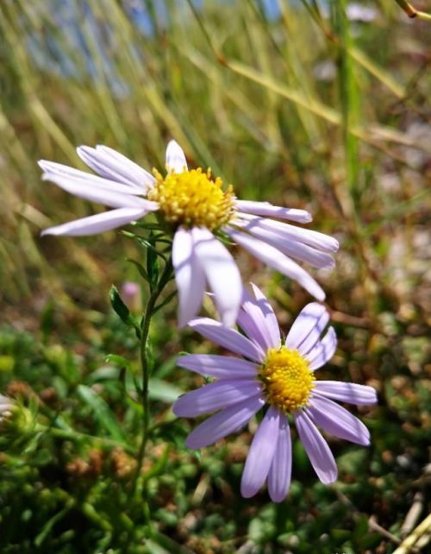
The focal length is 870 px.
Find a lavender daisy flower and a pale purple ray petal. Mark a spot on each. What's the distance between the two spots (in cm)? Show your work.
Lavender daisy flower: at (194, 223), depth ≈ 10.9 cm
Pale purple ray petal: at (100, 192), depth ≈ 10.1 cm
Gap in the image plane ≈ 1.1 cm
Depth gap = 10.9 − 10.1 = 0.8 cm
Straight-line distance = √(gap in the image plane² + depth gap²) = √(1.1² + 0.8²) = 1.4 cm
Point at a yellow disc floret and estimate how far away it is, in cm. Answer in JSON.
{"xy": [193, 198], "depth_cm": 11.0}
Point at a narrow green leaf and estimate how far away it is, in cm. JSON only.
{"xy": [102, 412], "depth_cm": 13.6}
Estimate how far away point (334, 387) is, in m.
0.123
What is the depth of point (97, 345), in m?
0.180
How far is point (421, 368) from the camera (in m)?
0.180
